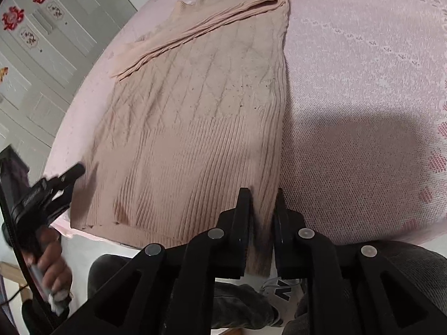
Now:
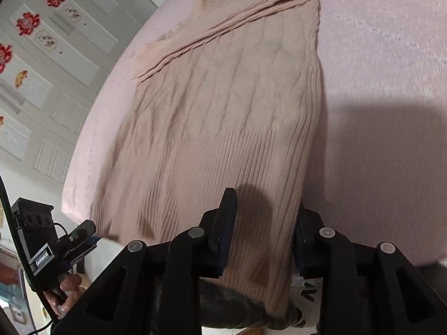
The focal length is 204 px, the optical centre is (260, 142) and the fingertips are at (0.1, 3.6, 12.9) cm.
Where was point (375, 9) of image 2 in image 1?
[341, 13]
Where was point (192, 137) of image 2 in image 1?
[167, 125]
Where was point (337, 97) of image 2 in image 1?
[299, 87]
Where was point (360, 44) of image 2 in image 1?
[323, 43]
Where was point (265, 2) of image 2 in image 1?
[240, 7]
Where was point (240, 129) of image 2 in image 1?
[212, 116]
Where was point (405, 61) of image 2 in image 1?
[363, 56]
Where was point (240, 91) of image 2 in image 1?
[213, 83]
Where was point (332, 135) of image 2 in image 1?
[294, 119]
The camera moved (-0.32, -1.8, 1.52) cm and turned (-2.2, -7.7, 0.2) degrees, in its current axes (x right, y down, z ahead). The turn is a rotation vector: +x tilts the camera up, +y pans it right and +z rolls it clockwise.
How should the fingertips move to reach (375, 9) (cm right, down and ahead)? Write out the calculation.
Same point in image 1: (341, 13)
Lens distortion: too large to triangulate
Depth ≈ 15.7 cm
Right of the camera ≈ 12.3 cm
Down from the camera ≈ -14.3 cm
From the fingertips = (right, down, depth) − fingertips = (12.3, -14.3, 15.7) − (0.1, 3.6, 12.9) = (12.2, -17.9, 2.8) cm
Is that point where the fingertips would close? no
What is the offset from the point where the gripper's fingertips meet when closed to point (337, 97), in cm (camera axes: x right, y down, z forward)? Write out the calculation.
Same point in image 1: (299, 87)
Lens distortion: small
With the camera's turn undone = (299, 87) rotated by (2.2, 7.7, -0.2) degrees = (329, 76)
Shift in y = 76 − 97 = -21 px
Pixels from centre = 76 − 142 = -66 px
Depth = (focal length × move down − pixels from centre × move ahead) ÷ shift = (204 × (-1.8) − (-66) × 1.52) ÷ (-21) = (-367.2 − (-100.32)) ÷ (-21) = -266.88 ÷ (-21) = 12.7 cm
Right of the camera ≈ 5.1 cm
Down from the camera ≈ -3.0 cm
From the fingertips = (right, down, depth) − fingertips = (5.1, -3.0, 12.7) − (0.1, 3.6, 12.9) = (5.0, -6.6, -0.2) cm
Is that point where the fingertips would close? no
